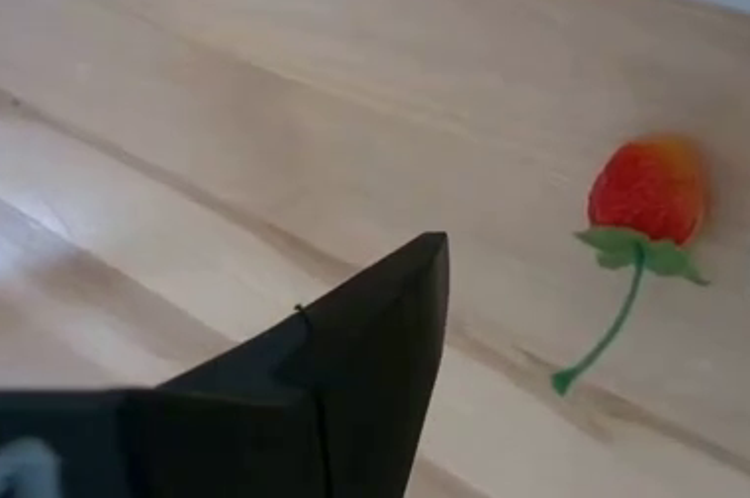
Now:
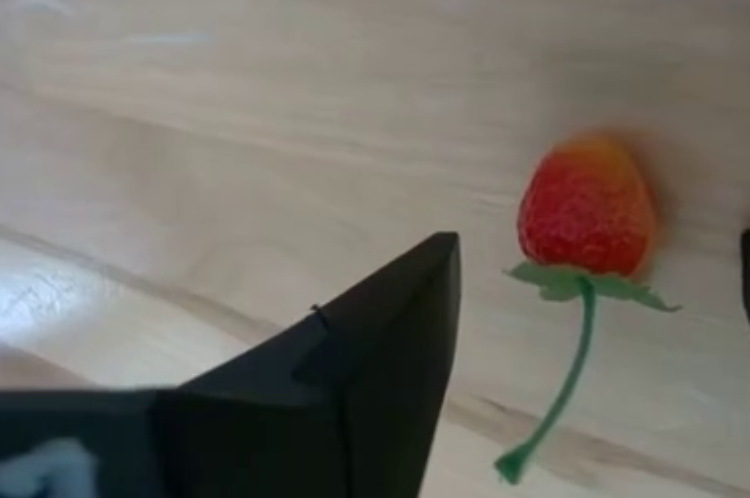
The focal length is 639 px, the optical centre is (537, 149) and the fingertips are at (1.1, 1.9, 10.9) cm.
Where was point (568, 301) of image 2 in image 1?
[618, 269]
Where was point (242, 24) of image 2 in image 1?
[373, 3]
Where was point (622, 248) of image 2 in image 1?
[676, 225]
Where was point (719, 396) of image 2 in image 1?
[731, 367]
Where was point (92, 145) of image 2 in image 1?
[210, 84]
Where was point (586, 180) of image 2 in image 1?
[655, 168]
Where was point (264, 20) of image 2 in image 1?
[393, 3]
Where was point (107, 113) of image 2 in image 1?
[232, 59]
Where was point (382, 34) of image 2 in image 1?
[496, 30]
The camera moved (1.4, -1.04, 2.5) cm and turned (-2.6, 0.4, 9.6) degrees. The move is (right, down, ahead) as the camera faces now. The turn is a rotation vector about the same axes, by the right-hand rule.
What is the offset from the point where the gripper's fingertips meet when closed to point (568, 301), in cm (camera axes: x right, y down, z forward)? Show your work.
Match in image 1: (618, 269)
Lens distortion: small
Without the rotation = (618, 269) rotated by (2.6, -0.4, -9.6) degrees = (629, 225)
Disparity in y = 225 - 301 = -76 px
Pixels from centre = 225 - 149 = 76 px
Depth = (focal length * move down - pixels from centre * move ahead) / disparity = (639 * (-1.04) - 76 * 2.5) / (-76) = (-664.56 - 190) / (-76) = -854.56 / (-76) = 11.2 cm
Right of the camera = (x - centre x) * depth / focal length = (568 - 537) * 11.2 / 639 = 0.5 cm
Down from the camera = (y - centre y) * depth / focal length = (301 - 149) * 11.2 / 639 = 2.7 cm
Offset = (right, down, depth) - fingertips = (0.5, 2.7, 11.2) - (1.1, 1.9, 10.9) = (-0.6, 0.8, 0.3) cm
Between the fingers? yes
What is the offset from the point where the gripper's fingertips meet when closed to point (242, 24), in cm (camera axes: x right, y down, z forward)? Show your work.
Match in image 1: (373, 3)
Lens distortion: small
Without the rotation = (373, 3) rotated by (2.6, -0.4, -9.6) degrees = (342, 2)
Disparity in x = 342 - 242 = 100 px
Pixels from centre = 342 - 537 = -195 px
Depth = (focal length * move right - pixels from centre * move ahead) / disparity = (639 * 1.4 - (-195) * 2.5) / 100 = (894.6 - (-487.5)) / 100 = 1382.1 / 100 = 13.8 cm
Right of the camera = (x - centre x) * depth / focal length = (242 - 537) * 13.8 / 639 = -6.4 cm
Down from the camera = (y - centre y) * depth / focal length = (24 - 149) * 13.8 / 639 = -2.7 cm
Offset = (right, down, depth) - fingertips = (-6.4, -2.7, 13.8) - (1.1, 1.9, 10.9) = (-7.5, -4.6, 2.9) cm
Between the fingers? no
